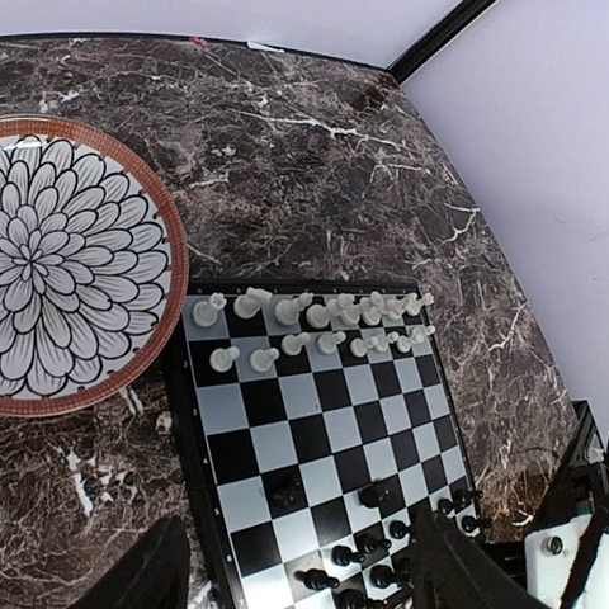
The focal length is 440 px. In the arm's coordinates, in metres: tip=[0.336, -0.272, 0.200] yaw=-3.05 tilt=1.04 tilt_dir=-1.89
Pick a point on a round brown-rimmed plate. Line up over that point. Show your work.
Round brown-rimmed plate: at (37, 410)
Where the gripper would land: (125, 517)
Error right in the picture ≈ -0.062 m
Error up in the picture ≈ 0.050 m
Picture right, in the arm's axes = (cos(yaw), sin(yaw)) = (cos(-3.05), sin(-3.05)) = (-0.996, -0.091)
Picture up, in the arm's axes = (-sin(yaw), cos(yaw)) = (0.091, -0.996)
Move = error right × picture right + error up × picture up = -0.062 × (-0.996, -0.091) + 0.050 × (0.091, -0.996) = (0.066, -0.044) m
New position = tip + move = (0.336, -0.272) + (0.066, -0.044) = (0.402, -0.316) m
Length of the move = √(0.066² + (-0.044)²) = 0.079 m
Lined up to begin with (within 0.02 m)? 0.079 ≥ 0.02, so no
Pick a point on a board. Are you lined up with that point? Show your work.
Board: at (278, 444)
Where the gripper would land: (125, 517)
Error right in the picture ≈ 0.097 m
Error up in the picture ≈ 0.056 m
Picture right, in the arm's axes = (cos(yaw), sin(yaw)) = (cos(-3.05), sin(-3.05)) = (-0.996, -0.091)
Picture up, in the arm's axes = (-sin(yaw), cos(yaw)) = (0.091, -0.996)
Move = error right × picture right + error up × picture up = 0.097 × (-0.996, -0.091) + 0.056 × (0.091, -0.996) = (-0.092, -0.065) m
New position = tip + move = (0.336, -0.272) + (-0.092, -0.065) = (0.244, -0.337) m
Length of the move = √((-0.092)² + (-0.065)²) = 0.113 m
Lined up (within 0.02 m)? 0.113 ≥ 0.02, so no
